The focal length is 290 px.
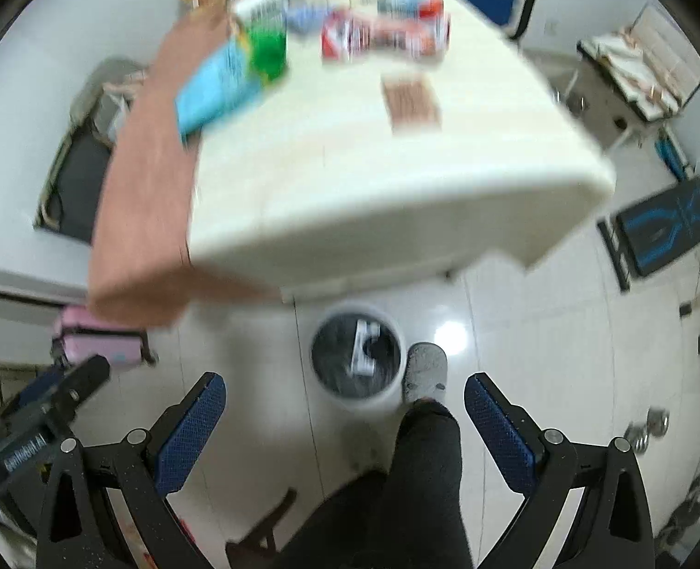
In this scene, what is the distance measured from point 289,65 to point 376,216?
26.0cm

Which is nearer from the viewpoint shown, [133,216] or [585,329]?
[133,216]

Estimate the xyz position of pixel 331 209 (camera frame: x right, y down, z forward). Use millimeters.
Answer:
(-17, -67, 248)

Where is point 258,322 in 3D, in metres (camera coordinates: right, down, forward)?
(-0.352, 0.147, 1.057)

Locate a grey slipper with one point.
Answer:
(424, 365)

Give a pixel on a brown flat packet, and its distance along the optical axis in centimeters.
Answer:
[412,102], 24.6 centimeters

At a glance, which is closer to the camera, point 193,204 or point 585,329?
point 193,204

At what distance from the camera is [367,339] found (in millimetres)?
824

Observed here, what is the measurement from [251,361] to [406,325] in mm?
608

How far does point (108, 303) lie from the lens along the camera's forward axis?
1.196ft

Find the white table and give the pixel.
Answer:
(347, 173)

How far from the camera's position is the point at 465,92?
23.5cm

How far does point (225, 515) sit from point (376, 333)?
1.240m

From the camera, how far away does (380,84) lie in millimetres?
257

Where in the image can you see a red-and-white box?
(384, 34)

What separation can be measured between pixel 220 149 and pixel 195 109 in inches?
2.90

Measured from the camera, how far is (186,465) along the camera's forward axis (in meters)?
0.067

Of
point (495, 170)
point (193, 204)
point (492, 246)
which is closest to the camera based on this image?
point (495, 170)

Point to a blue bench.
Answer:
[662,224]

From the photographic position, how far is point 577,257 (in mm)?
827

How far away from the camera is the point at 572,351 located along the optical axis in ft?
2.580

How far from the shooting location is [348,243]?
1.045 feet

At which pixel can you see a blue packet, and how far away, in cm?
(218,90), 26.5 cm
